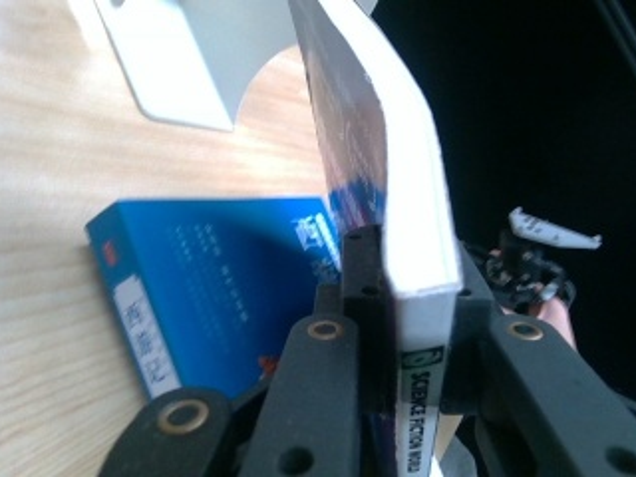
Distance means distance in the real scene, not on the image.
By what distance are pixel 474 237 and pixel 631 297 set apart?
0.415 m

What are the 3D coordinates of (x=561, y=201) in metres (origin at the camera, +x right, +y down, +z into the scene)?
(0.637, -0.096, 1.076)

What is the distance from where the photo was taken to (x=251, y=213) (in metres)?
0.272

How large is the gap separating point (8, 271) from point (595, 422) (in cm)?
22.6

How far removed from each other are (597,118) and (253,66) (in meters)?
0.996

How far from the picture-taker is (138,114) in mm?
298

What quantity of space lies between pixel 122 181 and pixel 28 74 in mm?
72

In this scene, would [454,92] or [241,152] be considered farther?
[454,92]

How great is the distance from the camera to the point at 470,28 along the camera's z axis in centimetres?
116.0

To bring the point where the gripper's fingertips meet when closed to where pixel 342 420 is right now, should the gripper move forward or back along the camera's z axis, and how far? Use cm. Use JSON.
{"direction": "back", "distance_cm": 5.9}

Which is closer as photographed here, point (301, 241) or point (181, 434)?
point (181, 434)

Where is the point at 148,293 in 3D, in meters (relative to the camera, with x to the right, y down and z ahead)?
(-0.075, 0.024, 0.198)

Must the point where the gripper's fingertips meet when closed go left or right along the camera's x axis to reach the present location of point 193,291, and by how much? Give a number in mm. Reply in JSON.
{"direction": "left", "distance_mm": 78}

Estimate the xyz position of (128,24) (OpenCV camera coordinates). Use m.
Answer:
(-0.138, -0.156, 0.326)

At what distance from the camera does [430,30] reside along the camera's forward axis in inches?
48.27

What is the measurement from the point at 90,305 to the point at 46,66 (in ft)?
0.472

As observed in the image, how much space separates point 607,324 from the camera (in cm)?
105.2

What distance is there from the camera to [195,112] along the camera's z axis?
0.342 m

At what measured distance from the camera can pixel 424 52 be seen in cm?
124.2

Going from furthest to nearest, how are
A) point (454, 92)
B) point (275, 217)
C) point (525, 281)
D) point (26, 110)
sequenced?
1. point (454, 92)
2. point (525, 281)
3. point (275, 217)
4. point (26, 110)

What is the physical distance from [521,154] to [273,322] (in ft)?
3.542

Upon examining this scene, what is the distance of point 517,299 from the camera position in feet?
1.205

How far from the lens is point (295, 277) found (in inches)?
10.98

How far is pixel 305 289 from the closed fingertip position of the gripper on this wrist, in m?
0.173

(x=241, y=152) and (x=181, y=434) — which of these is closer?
(x=181, y=434)

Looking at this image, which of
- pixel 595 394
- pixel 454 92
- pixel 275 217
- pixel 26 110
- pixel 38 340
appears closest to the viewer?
pixel 595 394

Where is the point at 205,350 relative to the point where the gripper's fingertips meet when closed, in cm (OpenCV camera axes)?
(-7.1, 4.5, 9.3)
